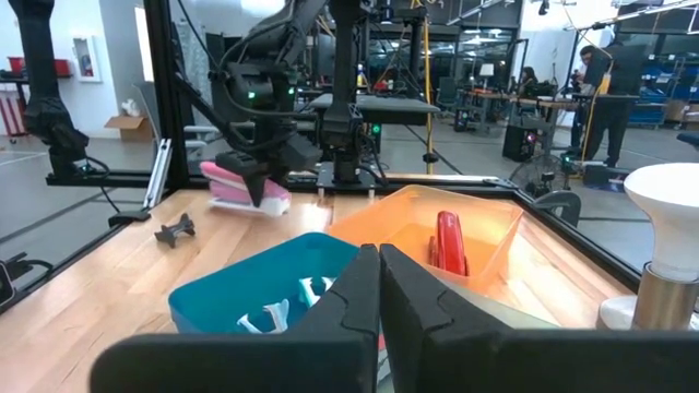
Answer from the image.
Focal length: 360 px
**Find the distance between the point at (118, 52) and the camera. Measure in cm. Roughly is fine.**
~380 cm

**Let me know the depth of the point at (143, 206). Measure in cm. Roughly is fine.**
~65 cm

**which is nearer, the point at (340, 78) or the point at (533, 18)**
The point at (340, 78)

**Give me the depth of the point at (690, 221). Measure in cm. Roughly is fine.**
~28 cm

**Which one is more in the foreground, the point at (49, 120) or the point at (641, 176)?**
The point at (641, 176)

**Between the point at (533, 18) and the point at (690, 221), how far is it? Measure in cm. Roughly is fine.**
~491 cm

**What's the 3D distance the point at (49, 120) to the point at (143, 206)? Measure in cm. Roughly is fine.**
~29 cm

